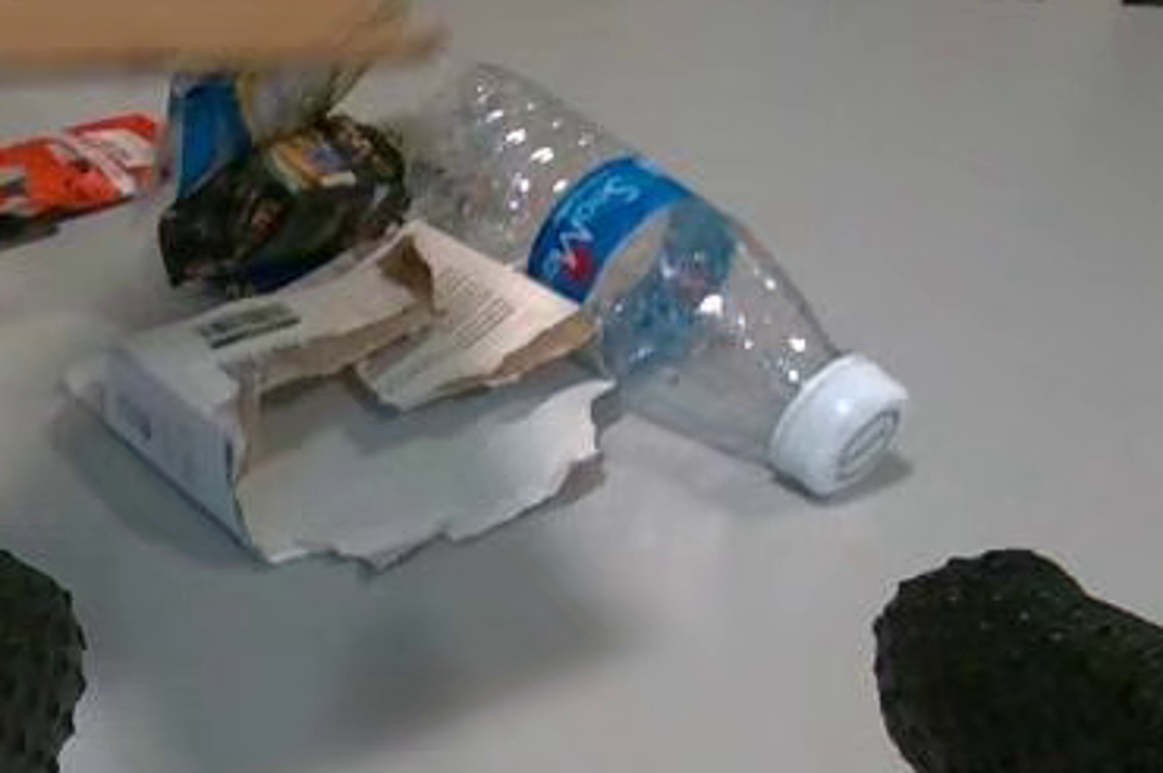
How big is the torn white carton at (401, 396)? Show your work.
Actual size ≈ 10.5 cm
Endpoints: (184, 486), (585, 321)
Size in pixels = √((585 - 184)² + (486 - 321)²) = 434 px
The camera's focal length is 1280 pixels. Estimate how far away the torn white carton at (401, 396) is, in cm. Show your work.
Depth = focal length × actual size / size in pixels = 1280 × 10.5 / 434 = 31.0 cm
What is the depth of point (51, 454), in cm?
30.0
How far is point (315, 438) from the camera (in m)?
0.297
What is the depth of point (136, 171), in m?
0.436
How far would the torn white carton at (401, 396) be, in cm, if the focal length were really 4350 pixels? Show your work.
Depth = focal length × actual size / size in pixels = 4350 × 10.5 / 434 = 105.2 cm
